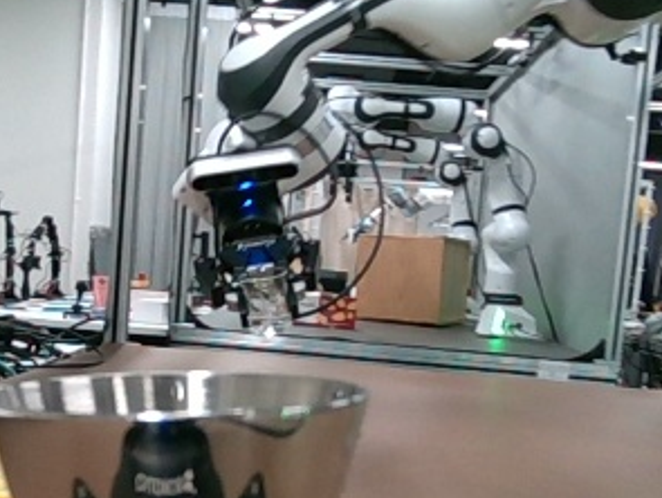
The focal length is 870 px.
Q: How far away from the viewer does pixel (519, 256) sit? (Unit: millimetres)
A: 3048 millimetres.
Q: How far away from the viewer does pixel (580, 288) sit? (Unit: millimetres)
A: 2752 millimetres.
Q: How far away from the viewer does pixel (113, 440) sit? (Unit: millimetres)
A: 80 millimetres.
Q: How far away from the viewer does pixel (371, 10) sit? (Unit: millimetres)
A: 900 millimetres.
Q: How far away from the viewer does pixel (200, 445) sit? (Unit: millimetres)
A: 81 millimetres.
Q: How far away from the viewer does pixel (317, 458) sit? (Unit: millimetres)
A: 90 millimetres.
